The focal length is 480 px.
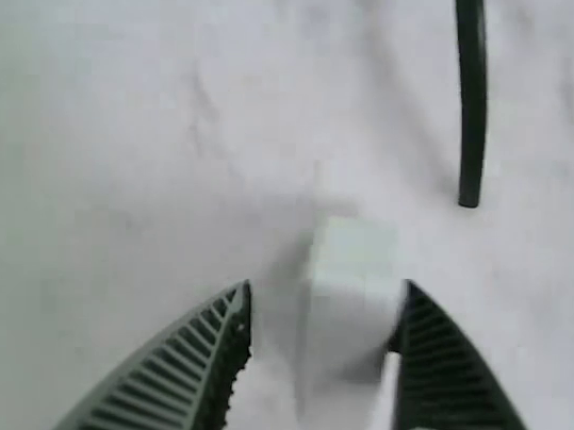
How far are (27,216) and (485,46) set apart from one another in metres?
0.123

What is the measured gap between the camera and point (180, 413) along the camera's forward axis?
90mm

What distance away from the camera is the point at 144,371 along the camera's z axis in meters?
0.096

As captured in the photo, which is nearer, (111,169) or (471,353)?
(471,353)

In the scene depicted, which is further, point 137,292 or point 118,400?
point 137,292

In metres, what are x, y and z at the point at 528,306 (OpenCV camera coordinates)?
(0.068, 0.025, 0.139)

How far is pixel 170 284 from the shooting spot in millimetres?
141

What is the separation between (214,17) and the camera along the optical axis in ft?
0.373

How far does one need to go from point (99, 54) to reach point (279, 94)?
0.149 ft

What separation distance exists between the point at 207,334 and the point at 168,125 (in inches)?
2.12

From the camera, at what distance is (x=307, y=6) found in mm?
112

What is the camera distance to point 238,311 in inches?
4.64

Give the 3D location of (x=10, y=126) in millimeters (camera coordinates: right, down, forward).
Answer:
(-73, -23, 125)

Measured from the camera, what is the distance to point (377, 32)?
11.4 centimetres

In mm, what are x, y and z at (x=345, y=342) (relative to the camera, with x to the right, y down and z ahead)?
(13, 28, 106)

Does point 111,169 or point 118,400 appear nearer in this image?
point 118,400

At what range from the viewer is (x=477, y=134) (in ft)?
0.369

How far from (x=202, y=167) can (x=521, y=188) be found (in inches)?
3.27

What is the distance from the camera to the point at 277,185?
0.421 feet

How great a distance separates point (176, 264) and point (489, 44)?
0.099 meters
